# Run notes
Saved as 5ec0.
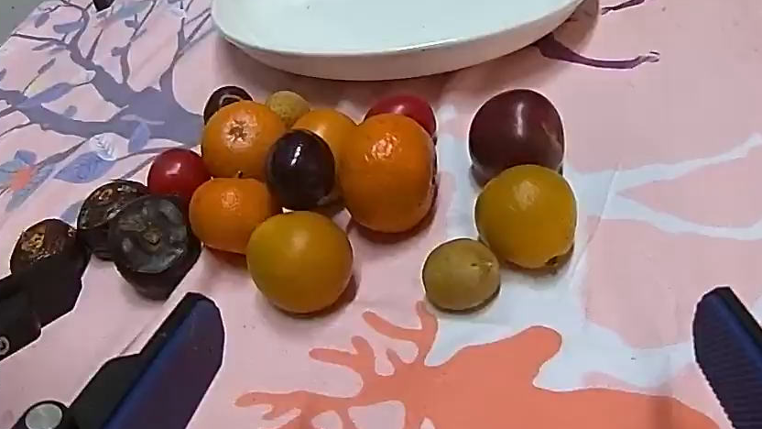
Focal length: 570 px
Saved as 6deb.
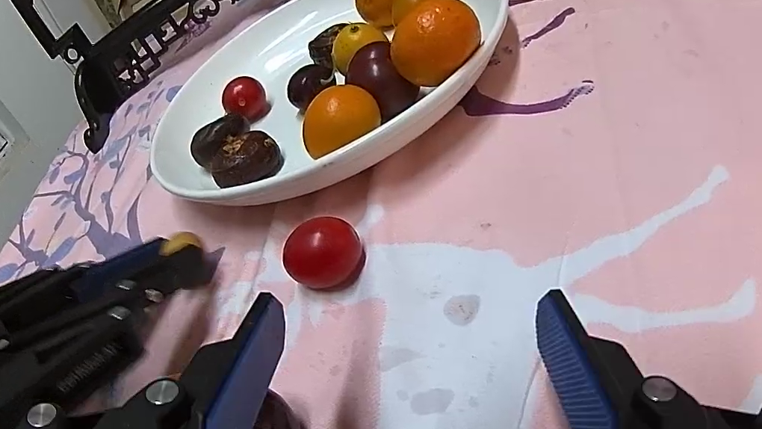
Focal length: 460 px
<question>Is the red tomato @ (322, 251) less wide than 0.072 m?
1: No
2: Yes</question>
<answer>2</answer>
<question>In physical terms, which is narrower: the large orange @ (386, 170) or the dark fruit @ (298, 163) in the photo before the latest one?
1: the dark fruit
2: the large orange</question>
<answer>1</answer>
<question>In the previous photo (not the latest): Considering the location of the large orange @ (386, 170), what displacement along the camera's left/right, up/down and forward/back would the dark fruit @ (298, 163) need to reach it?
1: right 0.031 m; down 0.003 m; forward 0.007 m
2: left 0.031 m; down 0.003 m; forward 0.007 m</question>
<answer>1</answer>
